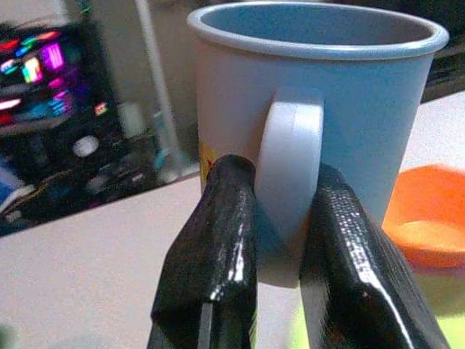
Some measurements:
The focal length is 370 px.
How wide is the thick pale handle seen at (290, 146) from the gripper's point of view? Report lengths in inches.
approximately 0.5 in
